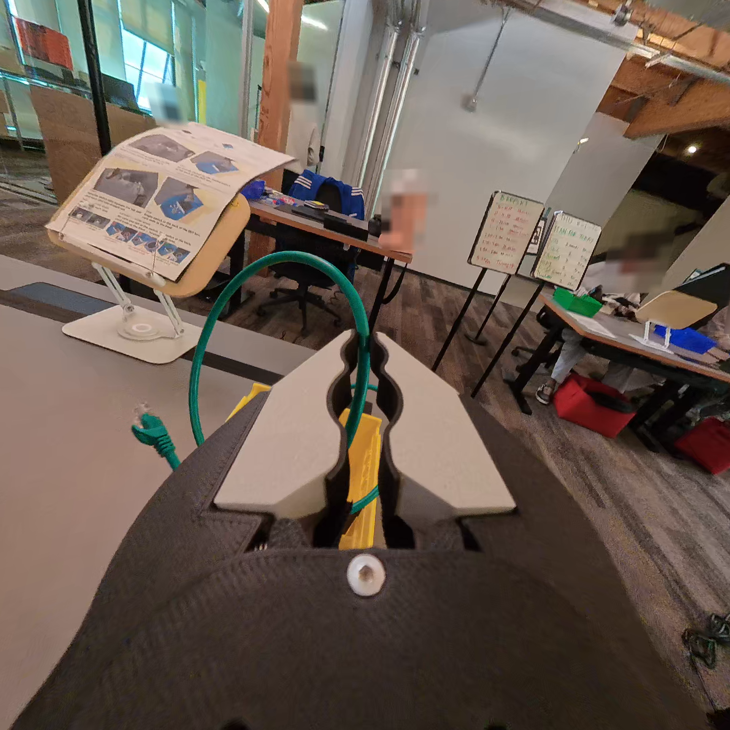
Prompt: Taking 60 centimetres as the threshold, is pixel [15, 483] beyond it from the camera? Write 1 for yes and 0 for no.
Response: 0

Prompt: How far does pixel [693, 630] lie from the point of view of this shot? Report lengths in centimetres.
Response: 119.5 centimetres.

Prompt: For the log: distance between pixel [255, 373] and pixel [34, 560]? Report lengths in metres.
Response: 0.406 metres.

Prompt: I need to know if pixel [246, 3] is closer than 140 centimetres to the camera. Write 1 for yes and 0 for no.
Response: 0

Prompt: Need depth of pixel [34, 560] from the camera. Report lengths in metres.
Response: 0.319 metres.

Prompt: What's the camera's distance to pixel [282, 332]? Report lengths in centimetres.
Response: 222.4 centimetres.

